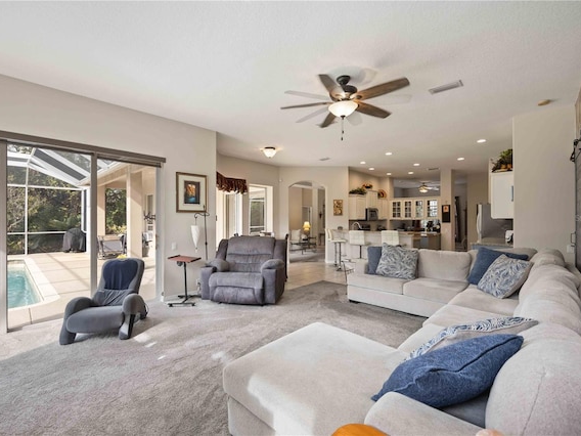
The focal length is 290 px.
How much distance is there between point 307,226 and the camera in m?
12.1

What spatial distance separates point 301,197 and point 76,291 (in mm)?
9764

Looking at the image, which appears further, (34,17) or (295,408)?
(34,17)

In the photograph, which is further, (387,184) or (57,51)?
(387,184)

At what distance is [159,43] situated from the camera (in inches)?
98.9

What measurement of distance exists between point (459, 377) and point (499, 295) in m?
2.59

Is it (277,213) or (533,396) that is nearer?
(533,396)

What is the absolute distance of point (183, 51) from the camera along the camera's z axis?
2646 millimetres

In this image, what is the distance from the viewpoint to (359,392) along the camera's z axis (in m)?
1.35

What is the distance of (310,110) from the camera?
4.08 metres

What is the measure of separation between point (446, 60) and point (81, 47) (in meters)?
3.41

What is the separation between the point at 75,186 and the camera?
3860mm

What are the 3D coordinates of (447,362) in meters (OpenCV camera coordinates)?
(0.58, 0.54, 1.08)

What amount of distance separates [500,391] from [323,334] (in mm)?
1207

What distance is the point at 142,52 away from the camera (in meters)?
2.65

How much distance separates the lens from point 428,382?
3.37 feet

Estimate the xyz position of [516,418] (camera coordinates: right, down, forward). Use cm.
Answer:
(62, 55, 80)

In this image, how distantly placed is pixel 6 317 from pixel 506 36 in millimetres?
5696

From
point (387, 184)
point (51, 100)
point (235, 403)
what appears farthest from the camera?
point (387, 184)

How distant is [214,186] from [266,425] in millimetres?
4228

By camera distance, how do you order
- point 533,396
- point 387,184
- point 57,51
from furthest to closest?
point 387,184, point 57,51, point 533,396

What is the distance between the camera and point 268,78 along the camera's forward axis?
314cm

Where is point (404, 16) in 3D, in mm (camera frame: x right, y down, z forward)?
(855, -1513, 2190)
